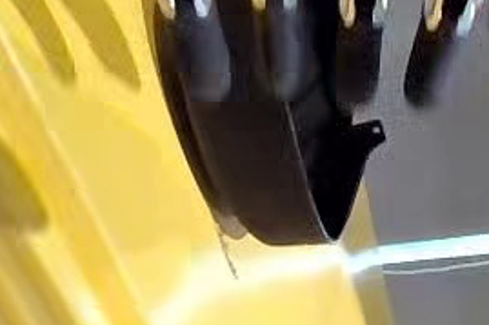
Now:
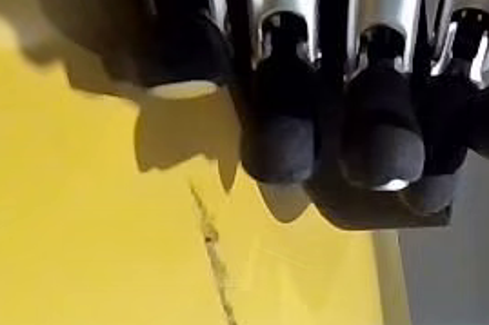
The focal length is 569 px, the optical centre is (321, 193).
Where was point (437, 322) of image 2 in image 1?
[407, 227]
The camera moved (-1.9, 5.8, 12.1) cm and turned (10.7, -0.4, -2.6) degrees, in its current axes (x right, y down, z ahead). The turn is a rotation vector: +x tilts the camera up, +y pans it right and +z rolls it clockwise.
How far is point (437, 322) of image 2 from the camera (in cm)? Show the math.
Match in image 1: (407, 227)
Lens distortion: small
With the camera's turn undone = (407, 227) rotated by (-10.7, 0.4, 2.6) degrees = (410, 340)
Parallax in x = 410 − 437 = -27 px
Pixels from centre = 410 − 321 = 89 px
Depth = (focal length × move right − pixels from centre × move ahead) ÷ parallax = (569 × (-1.9) − 89 × 12.1) ÷ (-27) = (-1081.1 − 1076.9) ÷ (-27) = -2158 ÷ (-27) = 79.9 cm
